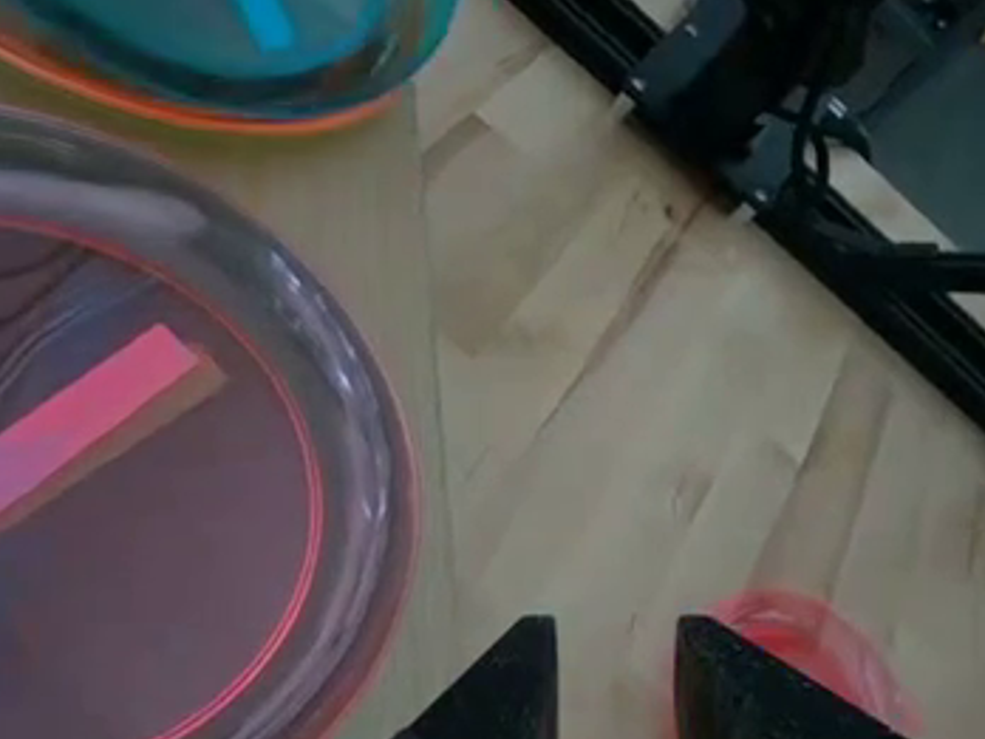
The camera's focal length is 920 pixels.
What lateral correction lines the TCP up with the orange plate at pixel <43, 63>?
Left by 0.124 m.
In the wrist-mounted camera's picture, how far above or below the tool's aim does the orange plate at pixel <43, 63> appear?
Up by 0.080 m.
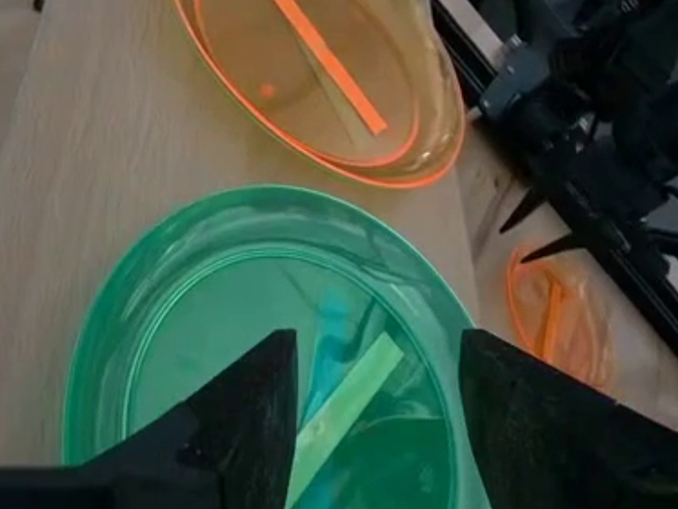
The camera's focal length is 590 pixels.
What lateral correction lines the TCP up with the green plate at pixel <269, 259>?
Left by 0.032 m.
